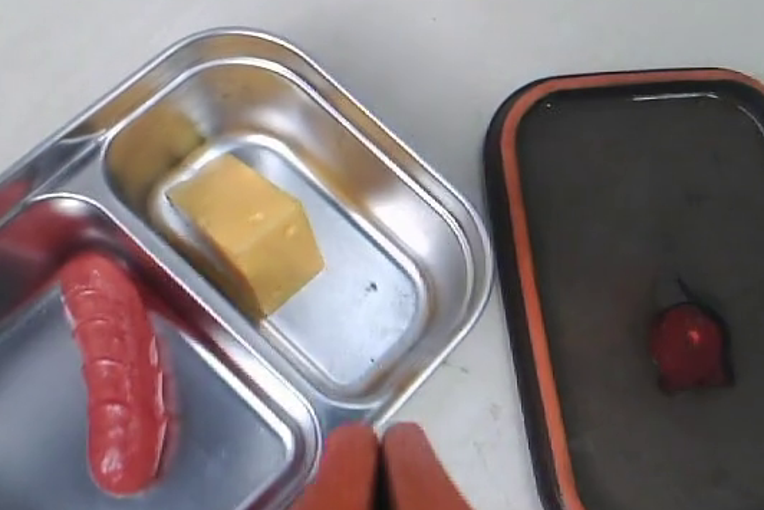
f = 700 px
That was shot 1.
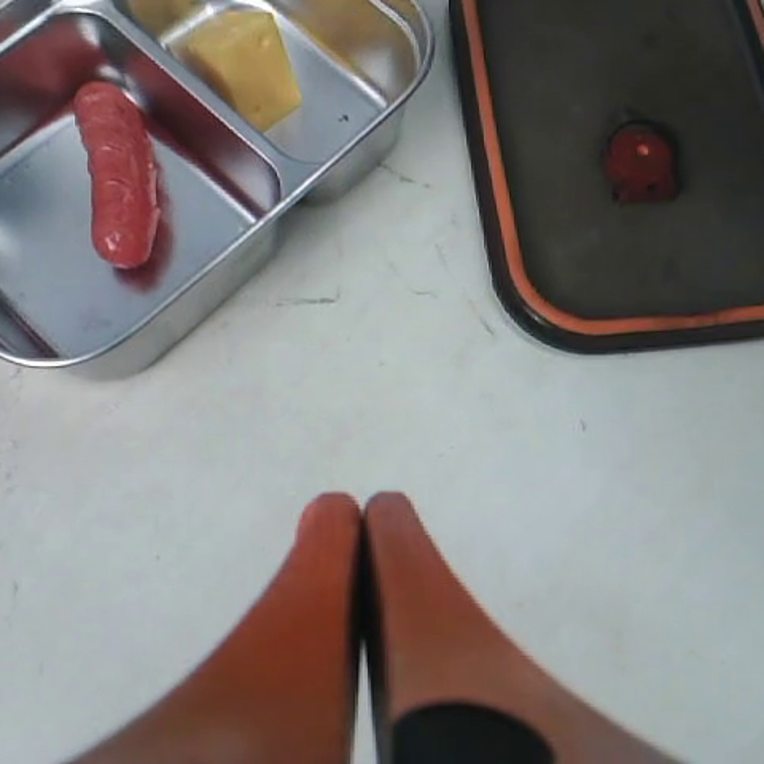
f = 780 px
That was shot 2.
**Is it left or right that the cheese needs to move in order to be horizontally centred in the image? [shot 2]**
Right

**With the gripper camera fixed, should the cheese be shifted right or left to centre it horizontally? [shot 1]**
Right

